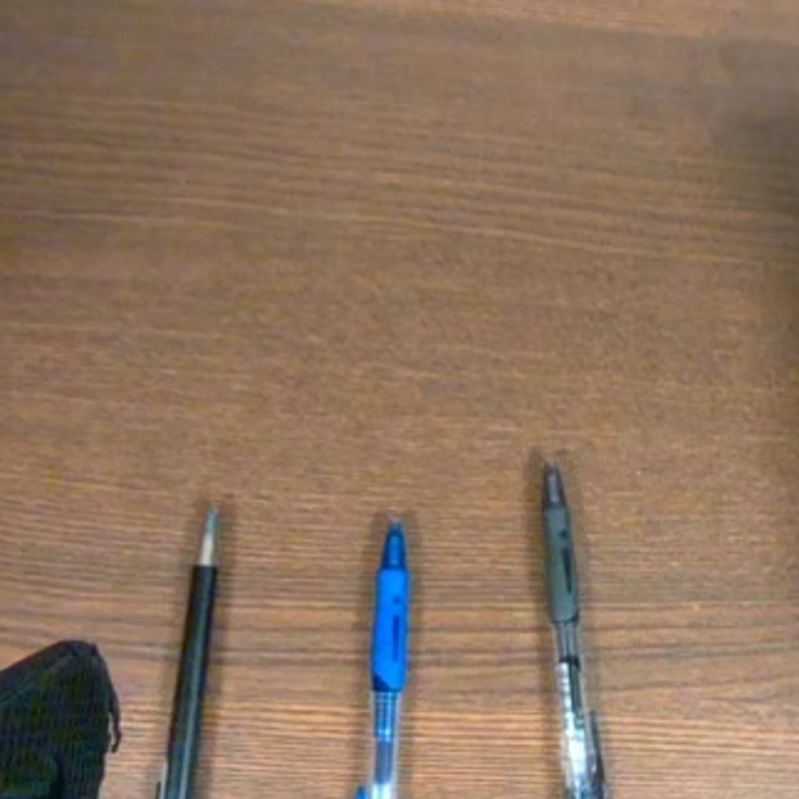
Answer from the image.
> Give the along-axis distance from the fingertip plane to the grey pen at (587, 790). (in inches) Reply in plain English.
Along the gripper's pointing direction, the grey pen at (587, 790) lies ahead of the fingertips by 4.6 inches.
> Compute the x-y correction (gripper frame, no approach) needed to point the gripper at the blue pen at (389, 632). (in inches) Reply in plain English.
The sideways and vertical offset from the gripper's axis to the blue pen at (389, 632) is 1.6 inches left and 4.8 inches down.
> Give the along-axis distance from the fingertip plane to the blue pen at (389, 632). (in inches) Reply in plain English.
Along the gripper's pointing direction, the blue pen at (389, 632) lies ahead of the fingertips by 5.6 inches.
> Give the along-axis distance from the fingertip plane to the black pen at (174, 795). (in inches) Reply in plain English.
Along the gripper's pointing direction, the black pen at (174, 795) lies ahead of the fingertips by 4.3 inches.
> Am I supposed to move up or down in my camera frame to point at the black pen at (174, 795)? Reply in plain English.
Seen from the hand camera, aiming at the black pen at (174, 795) calls for a shift down.
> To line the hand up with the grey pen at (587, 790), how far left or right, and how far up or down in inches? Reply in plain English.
To aim the arm at the grey pen at (587, 790), jog it 1.1 inches right and 6.7 inches down.
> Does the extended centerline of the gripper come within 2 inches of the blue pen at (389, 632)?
no
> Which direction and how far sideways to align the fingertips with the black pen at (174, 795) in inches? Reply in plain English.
Seen from the wrist camera, the black pen at (174, 795) is offset from the fingertips by 4.4 inches left.
